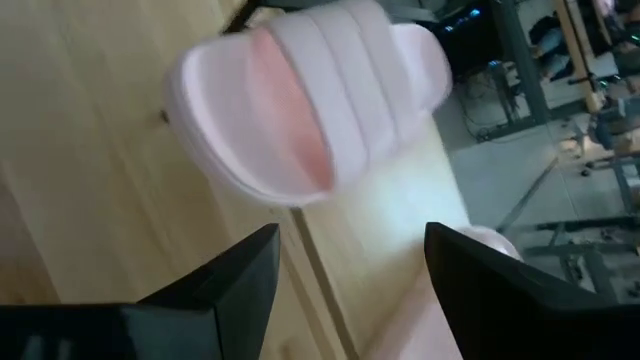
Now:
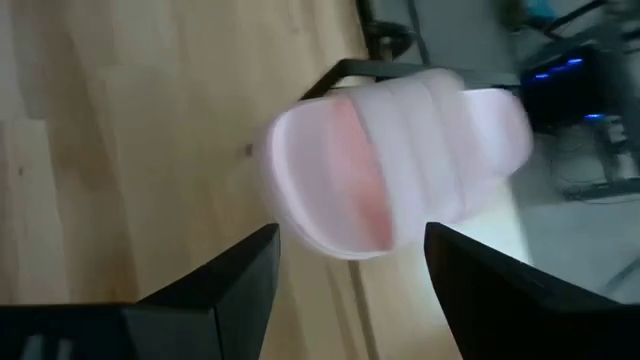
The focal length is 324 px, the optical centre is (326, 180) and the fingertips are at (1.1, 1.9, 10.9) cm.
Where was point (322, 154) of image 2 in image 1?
[249, 94]
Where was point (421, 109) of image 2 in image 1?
[349, 38]
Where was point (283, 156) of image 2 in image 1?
[201, 97]
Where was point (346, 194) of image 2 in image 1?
[276, 134]
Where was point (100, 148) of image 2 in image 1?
out of view
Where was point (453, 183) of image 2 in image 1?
[387, 115]
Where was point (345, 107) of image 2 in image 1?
[265, 41]
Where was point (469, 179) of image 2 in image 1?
[401, 111]
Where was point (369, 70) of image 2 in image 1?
[275, 1]
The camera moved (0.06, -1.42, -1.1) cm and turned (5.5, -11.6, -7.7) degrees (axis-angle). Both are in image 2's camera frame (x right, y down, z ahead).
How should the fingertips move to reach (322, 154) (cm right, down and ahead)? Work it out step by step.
Match in image 1: (249, 94)
Lens distortion: small
Corrected for the turn = (249, 94) rotated by (-5.5, 11.6, 7.7) degrees = (326, 123)
Disparity in y = 123 - 154 = -31 px
Pixels from centre = 123 - 180 = -57 px
Depth = (focal length * move down - pixels from centre * move ahead) / disparity = (324 * (-1.42) - (-57) * (-1.1)) / (-31) = (-460.08 - 62.7) / (-31) = -522.78 / (-31) = 16.9 cm
Right of the camera = (x - centre x) * depth / focal length = (322 - 326) * 16.9 / 324 = -0.2 cm
Down from the camera = (y - centre y) * depth / focal length = (154 - 180) * 16.9 / 324 = -1.4 cm
From the fingertips = (right, down, depth) - fingertips = (-0.2, -1.4, 16.9) - (1.1, 1.9, 10.9) = (-1.3, -3.3, 6.0) cm
Between the fingers? no
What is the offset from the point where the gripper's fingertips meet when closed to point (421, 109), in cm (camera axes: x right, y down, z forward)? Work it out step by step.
Match in image 1: (349, 38)
Lens distortion: small
Corrected for the turn = (349, 38) rotated by (-5.5, 11.6, 7.7) degrees = (432, 77)
Disparity in y = 77 - 109 = -32 px
Pixels from centre = 77 - 180 = -103 px
Depth = (focal length * move down - pixels from centre * move ahead) / disparity = (324 * (-1.42) - (-103) * (-1.1)) / (-32) = (-460.08 - 113.3) / (-32) = -573.38 / (-32) = 17.9 cm
Right of the camera = (x - centre x) * depth / focal length = (421 - 326) * 17.9 / 324 = 5.2 cm
Down from the camera = (y - centre y) * depth / focal length = (109 - 180) * 17.9 / 324 = -3.9 cm
From the fingertips = (right, down, depth) - fingertips = (5.2, -3.9, 17.9) - (1.1, 1.9, 10.9) = (4.1, -5.8, 7.0) cm
Between the fingers? no
